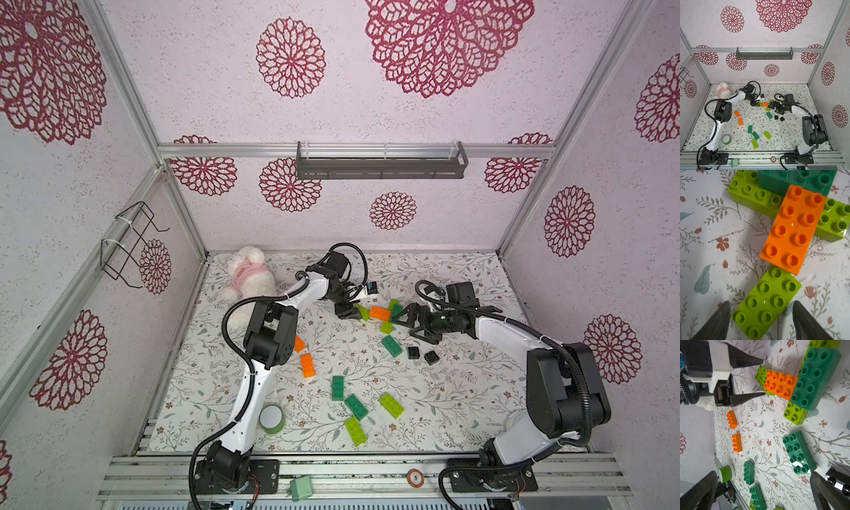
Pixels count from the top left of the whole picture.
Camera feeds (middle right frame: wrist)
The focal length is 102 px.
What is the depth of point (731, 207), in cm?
12.3
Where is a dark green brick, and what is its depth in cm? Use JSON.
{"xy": [798, 173], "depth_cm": 9.0}
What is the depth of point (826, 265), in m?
0.105
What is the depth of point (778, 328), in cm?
9.9
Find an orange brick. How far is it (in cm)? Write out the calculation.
Pixel: (793, 229)
Endpoints: (778, 266), (808, 190)
Apparent size = √((808 − 778)² + (266 − 190)²) = 82 px
Physical size ≈ 6.4 cm
Distance from the camera = focal length × physical size ÷ apparent size = 102 × 6.4 ÷ 82 = 8.0 cm
